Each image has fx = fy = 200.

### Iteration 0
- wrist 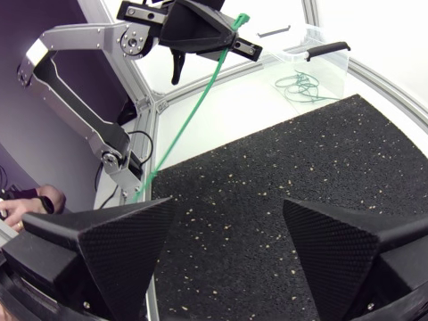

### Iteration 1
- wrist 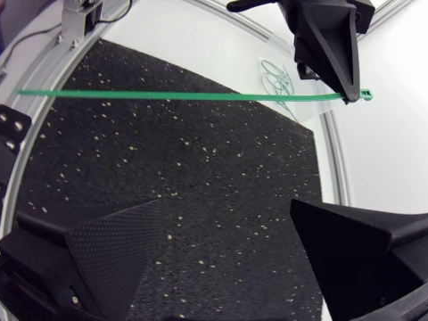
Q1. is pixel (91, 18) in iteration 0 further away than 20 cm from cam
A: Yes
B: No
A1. A

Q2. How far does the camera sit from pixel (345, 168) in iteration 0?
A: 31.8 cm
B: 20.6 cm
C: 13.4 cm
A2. A

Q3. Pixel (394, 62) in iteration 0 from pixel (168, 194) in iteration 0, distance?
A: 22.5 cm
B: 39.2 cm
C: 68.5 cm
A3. C

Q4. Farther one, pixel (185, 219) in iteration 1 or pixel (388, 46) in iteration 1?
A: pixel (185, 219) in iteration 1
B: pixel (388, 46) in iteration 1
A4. B

